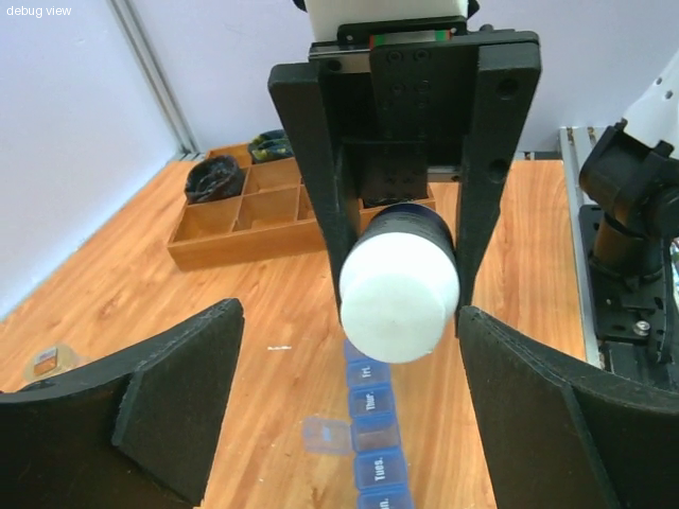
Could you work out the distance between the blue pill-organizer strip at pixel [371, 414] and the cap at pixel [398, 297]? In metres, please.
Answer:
Around 0.23m
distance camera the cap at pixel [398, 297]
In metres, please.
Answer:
Around 0.15m
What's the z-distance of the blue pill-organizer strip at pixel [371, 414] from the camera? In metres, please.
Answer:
Around 0.35m
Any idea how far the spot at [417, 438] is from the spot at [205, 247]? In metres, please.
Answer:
Around 0.35m
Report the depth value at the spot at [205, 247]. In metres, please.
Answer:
Around 0.54m
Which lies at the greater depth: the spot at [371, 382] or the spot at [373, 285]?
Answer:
The spot at [371, 382]
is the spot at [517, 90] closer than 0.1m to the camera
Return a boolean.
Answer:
False
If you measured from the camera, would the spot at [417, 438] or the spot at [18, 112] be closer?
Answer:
The spot at [417, 438]
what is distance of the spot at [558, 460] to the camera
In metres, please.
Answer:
Around 0.07m
